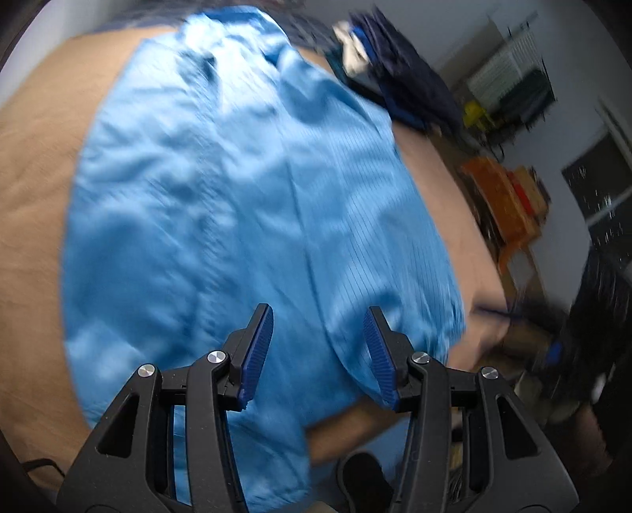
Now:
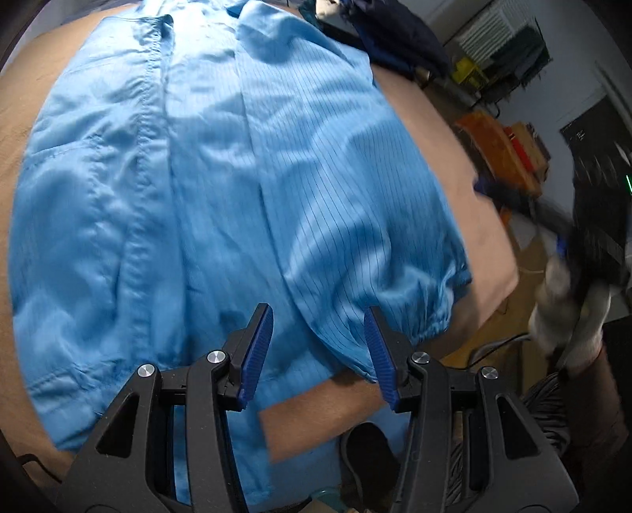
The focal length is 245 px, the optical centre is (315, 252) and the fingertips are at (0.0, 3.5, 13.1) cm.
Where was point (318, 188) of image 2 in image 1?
[352, 257]
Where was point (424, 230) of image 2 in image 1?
[430, 290]
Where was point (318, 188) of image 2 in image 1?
[351, 256]
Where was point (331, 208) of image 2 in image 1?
[362, 274]
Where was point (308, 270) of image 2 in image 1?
[345, 324]
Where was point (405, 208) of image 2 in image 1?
[417, 273]
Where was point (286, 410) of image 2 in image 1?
[321, 428]
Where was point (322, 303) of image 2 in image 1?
[353, 348]
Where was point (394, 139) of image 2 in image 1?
[411, 211]
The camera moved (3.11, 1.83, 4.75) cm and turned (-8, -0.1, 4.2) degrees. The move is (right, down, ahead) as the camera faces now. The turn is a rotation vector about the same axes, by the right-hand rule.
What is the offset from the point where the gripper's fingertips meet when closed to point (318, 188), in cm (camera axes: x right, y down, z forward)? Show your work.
In image 1: (352, 257)
Lens distortion: small
Corrected for the turn = (352, 257) rotated by (8, 0.1, -4.2) degrees = (352, 220)
Disparity in x = 352 - 318 = 34 px
Pixels from centre = 352 - 315 = 37 px
Depth = (focal length * move right - pixels from centre * move ahead) / disparity = (245 * 3.11 - 37 * 4.75) / 34 = (761.95 - 175.75) / 34 = 586.2 / 34 = 17.2 cm
Right of the camera = (x - centre x) * depth / focal length = (318 - 315) * 17.2 / 245 = 0.2 cm
Down from the camera = (y - centre y) * depth / focal length = (188 - 252) * 17.2 / 245 = -4.5 cm
Offset = (right, down, depth) - fingertips = (0.2, -4.5, 17.2) - (0.0, 3.5, 13.1) = (0.2, -8.0, 4.1) cm
Between the fingers? no
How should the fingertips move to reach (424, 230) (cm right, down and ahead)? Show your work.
In image 1: (430, 290)
Lens distortion: too large to triangulate
Depth: about 20.4 cm
Right of the camera: about 9.7 cm
Down from the camera: about -1.9 cm
Offset = (right, down, depth) - fingertips = (9.7, -1.9, 20.4) - (0.0, 3.5, 13.1) = (9.7, -5.4, 7.3) cm
Between the fingers? no
